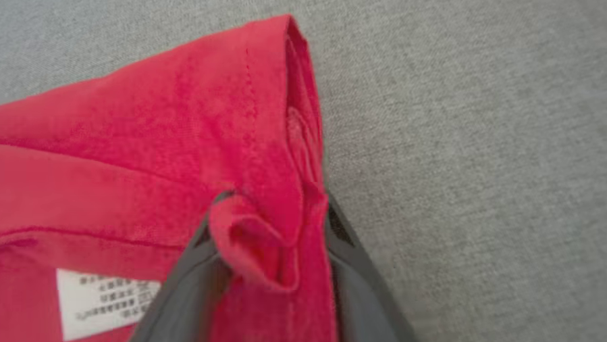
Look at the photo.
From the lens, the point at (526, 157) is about 3.6 inches away.
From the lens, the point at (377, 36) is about 4.6 inches away.
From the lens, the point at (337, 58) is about 4.5 inches away.
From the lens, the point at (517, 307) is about 3.1 inches away.
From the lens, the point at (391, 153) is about 3.9 inches away.
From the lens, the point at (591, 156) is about 3.6 inches away.
